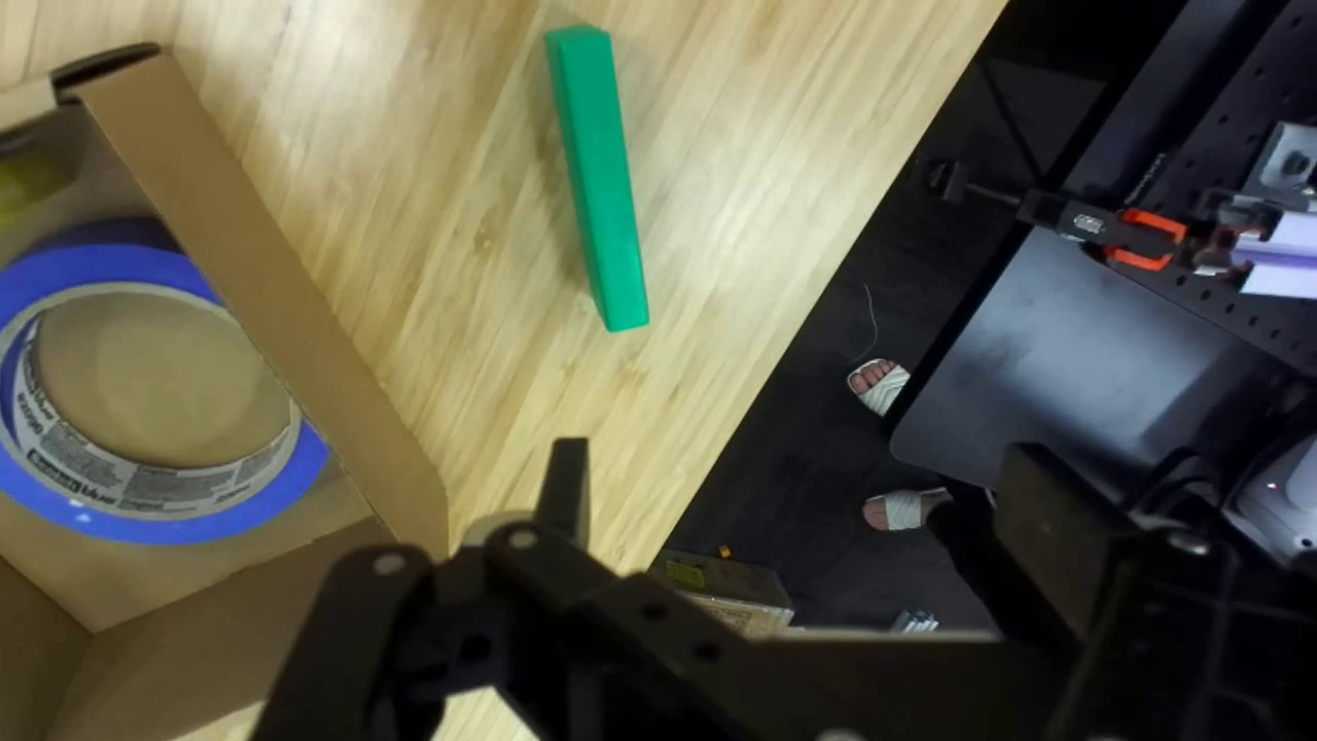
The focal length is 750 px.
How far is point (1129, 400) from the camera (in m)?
0.506
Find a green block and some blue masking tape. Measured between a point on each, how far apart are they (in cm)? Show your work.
Green block: at (599, 179), depth ≈ 22.1 cm
Blue masking tape: at (113, 265), depth ≈ 20.2 cm
Gap across the image ≈ 13.1 cm
Depth gap = 22.1 - 20.2 = 1.9 cm
Total distance = √(gap across the image² + depth gap²) = √(13.1² + 1.9²) = 13.2 cm
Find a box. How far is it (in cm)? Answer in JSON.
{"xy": [262, 278], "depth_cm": 20.5}
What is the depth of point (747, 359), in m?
0.303
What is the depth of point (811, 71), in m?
0.252
